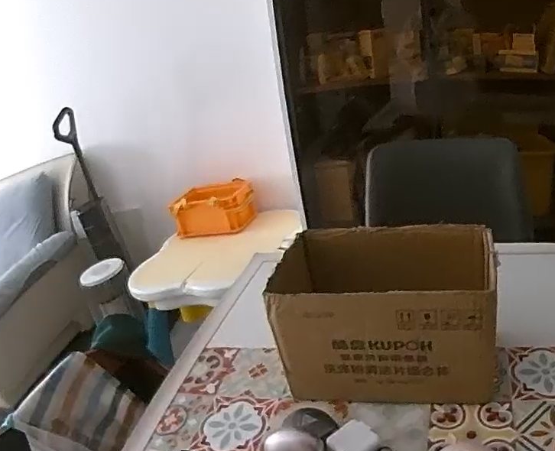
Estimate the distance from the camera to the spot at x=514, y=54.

~117.3 centimeters

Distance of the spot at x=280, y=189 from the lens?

~186.4 centimeters

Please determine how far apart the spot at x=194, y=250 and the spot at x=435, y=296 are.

~136.5 centimeters

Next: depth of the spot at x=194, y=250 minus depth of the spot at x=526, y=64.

~54.3 centimeters

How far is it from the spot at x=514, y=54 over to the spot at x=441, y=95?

~24.7 centimeters

